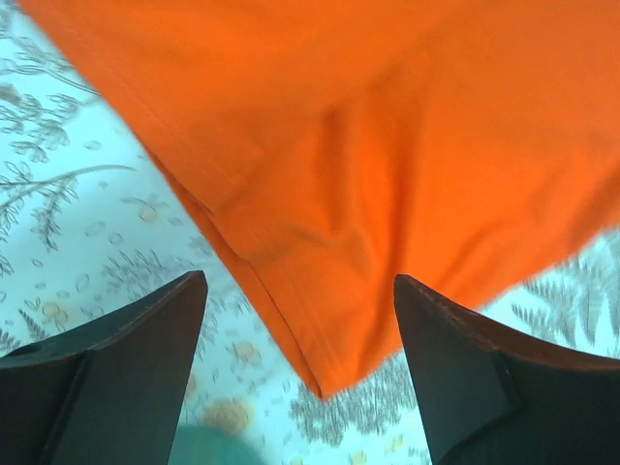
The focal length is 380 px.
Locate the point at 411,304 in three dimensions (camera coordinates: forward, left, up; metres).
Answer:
(0.129, -0.037, -0.023)

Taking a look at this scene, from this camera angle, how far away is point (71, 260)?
0.201 metres

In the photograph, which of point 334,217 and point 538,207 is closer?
point 334,217

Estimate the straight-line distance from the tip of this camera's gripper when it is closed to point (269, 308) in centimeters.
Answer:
7.5

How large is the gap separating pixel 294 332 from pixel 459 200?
0.396ft

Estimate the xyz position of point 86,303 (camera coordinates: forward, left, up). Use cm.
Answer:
(20.9, 11.9, -3.7)

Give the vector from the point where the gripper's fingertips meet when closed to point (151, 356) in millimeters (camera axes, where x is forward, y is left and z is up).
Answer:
(-51, 38, -13)

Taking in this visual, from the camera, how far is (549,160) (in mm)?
213

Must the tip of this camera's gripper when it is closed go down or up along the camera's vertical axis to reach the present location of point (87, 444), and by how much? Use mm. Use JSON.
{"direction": "down", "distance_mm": 22}

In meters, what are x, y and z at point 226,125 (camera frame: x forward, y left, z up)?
(0.184, 0.037, 0.054)

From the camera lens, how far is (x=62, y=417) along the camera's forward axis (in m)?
0.063

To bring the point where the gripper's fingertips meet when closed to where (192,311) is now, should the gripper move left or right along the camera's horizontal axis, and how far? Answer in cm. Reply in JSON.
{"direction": "left", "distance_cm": 3.8}

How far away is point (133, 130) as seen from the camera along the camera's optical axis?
7.12 inches

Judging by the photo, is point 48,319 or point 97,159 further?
point 48,319

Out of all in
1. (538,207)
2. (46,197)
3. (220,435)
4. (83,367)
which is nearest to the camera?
(83,367)

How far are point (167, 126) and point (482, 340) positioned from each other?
0.162 metres

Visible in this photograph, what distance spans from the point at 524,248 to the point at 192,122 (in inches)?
7.95

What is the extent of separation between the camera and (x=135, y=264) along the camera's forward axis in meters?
0.206

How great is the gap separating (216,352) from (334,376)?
0.073m

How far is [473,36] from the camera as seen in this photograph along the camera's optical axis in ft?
0.615

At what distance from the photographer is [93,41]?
16.8cm

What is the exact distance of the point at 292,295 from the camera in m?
0.216

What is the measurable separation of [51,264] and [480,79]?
245mm

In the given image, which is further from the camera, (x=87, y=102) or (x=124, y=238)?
(x=124, y=238)

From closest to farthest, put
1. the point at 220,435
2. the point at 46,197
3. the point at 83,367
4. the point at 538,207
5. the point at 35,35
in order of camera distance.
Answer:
the point at 83,367 < the point at 35,35 < the point at 46,197 < the point at 538,207 < the point at 220,435

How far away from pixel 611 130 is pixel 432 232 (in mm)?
117

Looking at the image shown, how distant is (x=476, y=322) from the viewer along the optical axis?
95 mm
